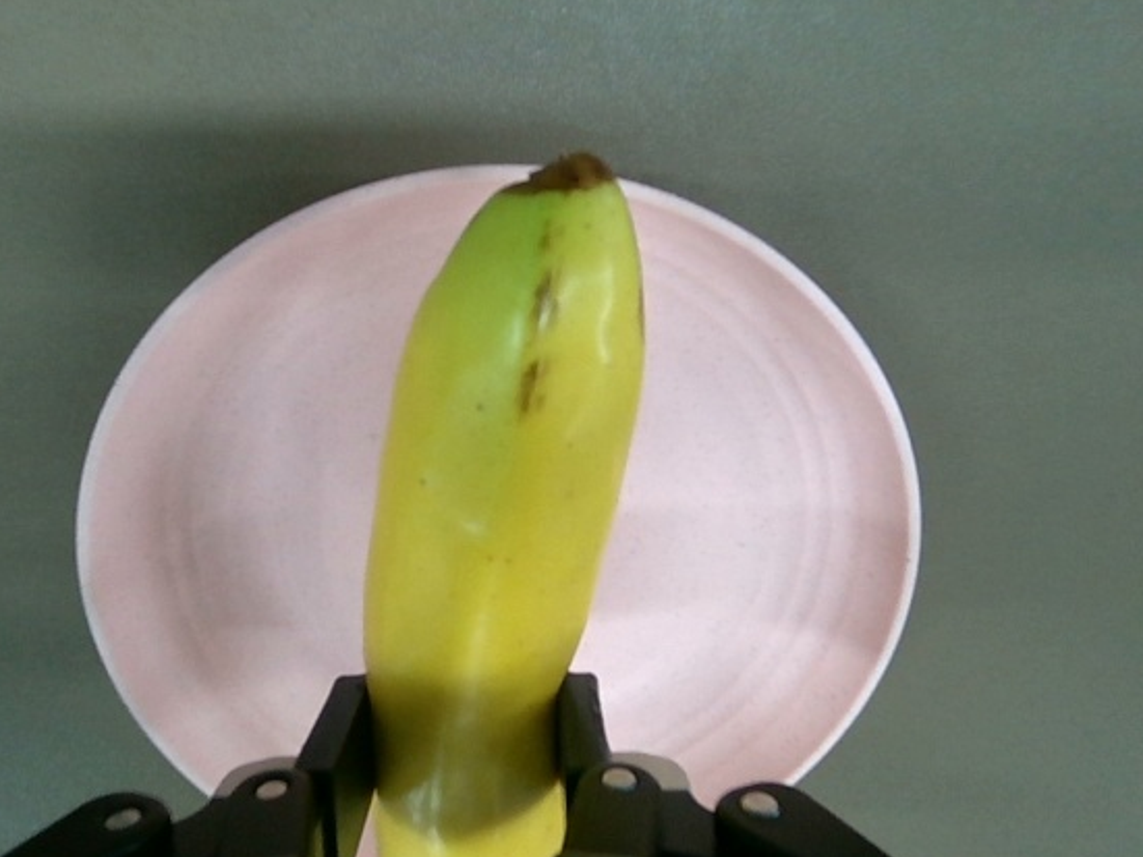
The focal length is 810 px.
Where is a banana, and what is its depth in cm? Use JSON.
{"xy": [519, 374], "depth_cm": 11.4}
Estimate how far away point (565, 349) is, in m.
0.11
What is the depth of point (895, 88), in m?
0.17
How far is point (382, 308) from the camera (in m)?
0.18
